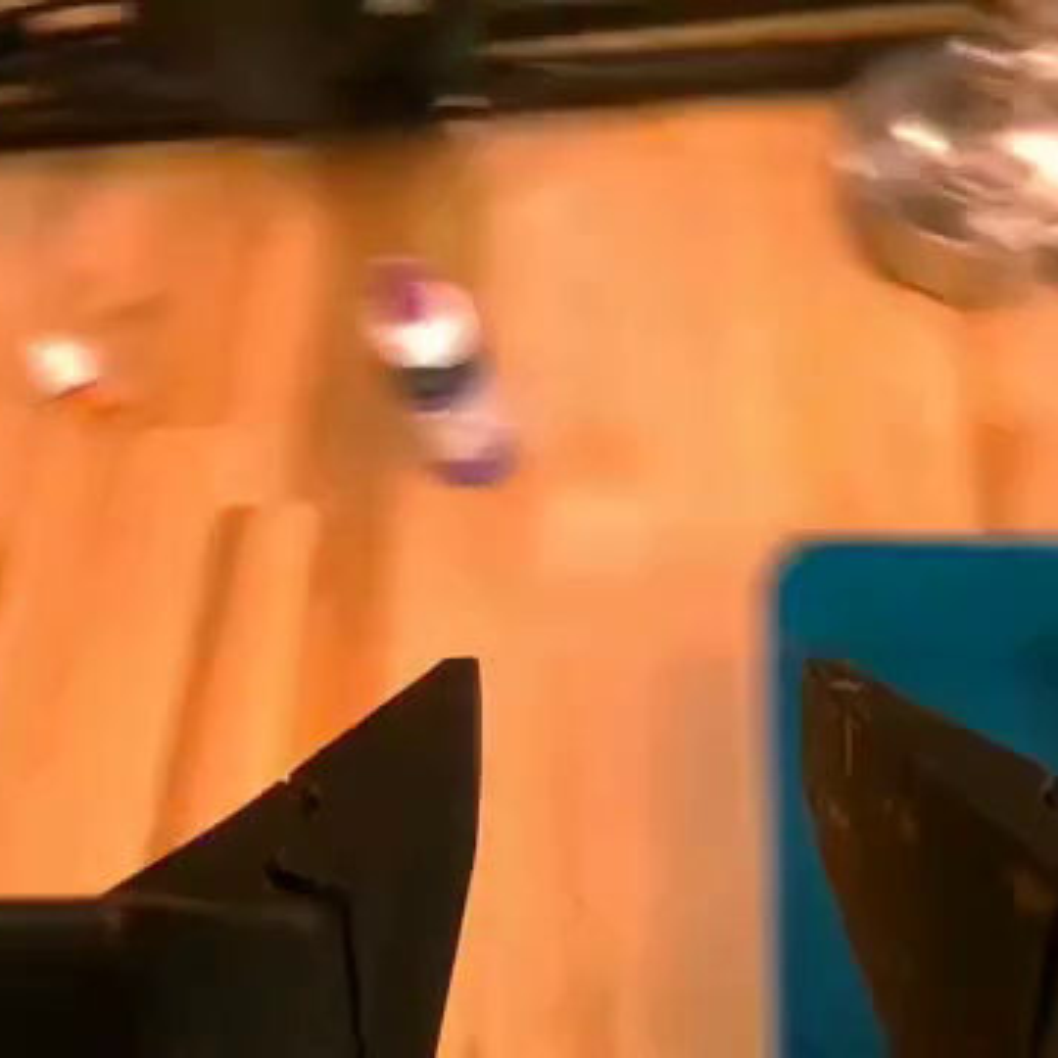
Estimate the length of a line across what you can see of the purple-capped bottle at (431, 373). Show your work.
Physical size ≈ 3.2 cm
Edges: (398, 390), (480, 350)
Apparent size = sqrt((480 - 398)^2 + (390 - 350)^2) = 91 px
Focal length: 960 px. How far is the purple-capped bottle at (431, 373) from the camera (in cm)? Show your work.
Distance from the camera = focal length * physical size / apparent size = 960 * 3.2 / 91 = 33.8 cm
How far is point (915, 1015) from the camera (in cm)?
7.9
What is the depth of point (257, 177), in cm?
50.1
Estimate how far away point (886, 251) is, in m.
0.410
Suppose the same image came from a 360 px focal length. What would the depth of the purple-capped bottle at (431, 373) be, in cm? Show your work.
Distance from the camera = focal length * physical size / apparent size = 360 * 3.2 / 91 = 12.7 cm
